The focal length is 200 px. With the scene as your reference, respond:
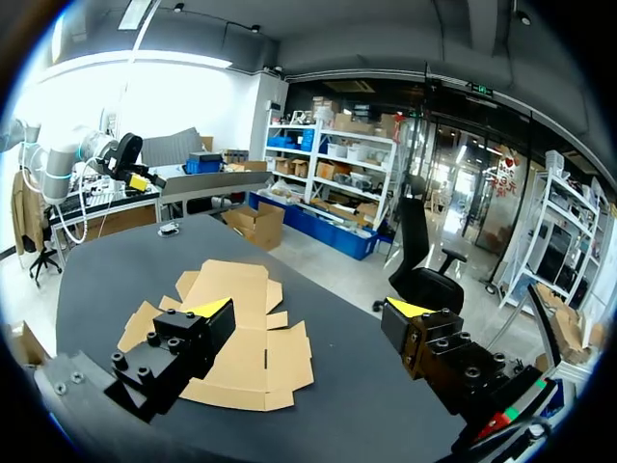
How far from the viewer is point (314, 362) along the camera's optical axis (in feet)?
1.021

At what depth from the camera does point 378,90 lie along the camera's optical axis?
9.989 ft

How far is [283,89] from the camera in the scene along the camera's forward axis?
10.967 ft

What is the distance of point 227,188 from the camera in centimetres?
211.4

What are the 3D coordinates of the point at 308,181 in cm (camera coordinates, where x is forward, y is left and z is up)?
(296.0, 3.1, 74.5)

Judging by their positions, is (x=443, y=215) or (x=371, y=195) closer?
(x=371, y=195)

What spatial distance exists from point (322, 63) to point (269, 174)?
2107 millimetres

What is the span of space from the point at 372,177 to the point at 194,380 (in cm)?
287.8

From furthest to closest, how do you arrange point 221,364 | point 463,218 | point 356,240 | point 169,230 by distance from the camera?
point 463,218
point 356,240
point 169,230
point 221,364

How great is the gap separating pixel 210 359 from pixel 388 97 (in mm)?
4238

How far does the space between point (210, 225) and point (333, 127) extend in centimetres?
240.3

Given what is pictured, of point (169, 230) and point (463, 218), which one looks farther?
point (463, 218)

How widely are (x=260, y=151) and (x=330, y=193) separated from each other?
156.8cm

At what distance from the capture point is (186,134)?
245.7cm

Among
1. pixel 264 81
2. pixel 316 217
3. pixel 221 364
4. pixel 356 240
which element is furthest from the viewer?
pixel 264 81

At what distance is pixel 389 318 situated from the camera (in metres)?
0.100

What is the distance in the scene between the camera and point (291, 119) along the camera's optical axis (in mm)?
3264

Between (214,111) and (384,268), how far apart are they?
11.765 feet

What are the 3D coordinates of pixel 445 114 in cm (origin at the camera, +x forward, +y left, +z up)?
(285.4, -266.5, 232.5)

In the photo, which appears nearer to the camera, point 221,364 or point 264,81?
point 221,364

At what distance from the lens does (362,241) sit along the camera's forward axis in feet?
7.126

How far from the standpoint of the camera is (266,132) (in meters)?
3.449

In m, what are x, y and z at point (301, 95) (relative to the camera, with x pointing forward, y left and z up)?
(3.429, 0.197, 2.733)
